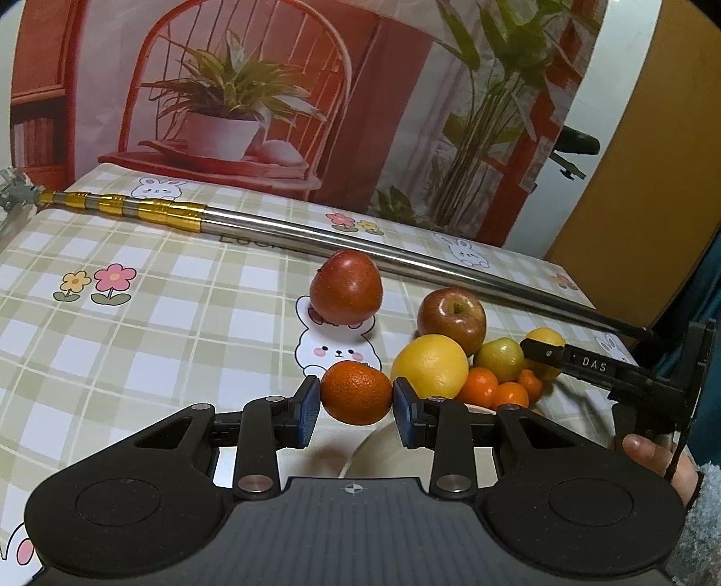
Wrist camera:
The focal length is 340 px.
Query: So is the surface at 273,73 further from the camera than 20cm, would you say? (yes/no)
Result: yes
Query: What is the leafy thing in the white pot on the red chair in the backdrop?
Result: It is a potted plant with long green leaves.
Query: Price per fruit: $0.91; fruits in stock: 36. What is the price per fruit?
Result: $0.91
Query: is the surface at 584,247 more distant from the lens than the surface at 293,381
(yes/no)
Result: yes
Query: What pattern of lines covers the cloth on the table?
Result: A checked pattern
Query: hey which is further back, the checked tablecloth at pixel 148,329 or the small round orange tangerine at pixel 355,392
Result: checked tablecloth
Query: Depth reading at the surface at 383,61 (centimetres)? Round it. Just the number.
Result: 47
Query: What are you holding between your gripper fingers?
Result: A small orange citrus fruit
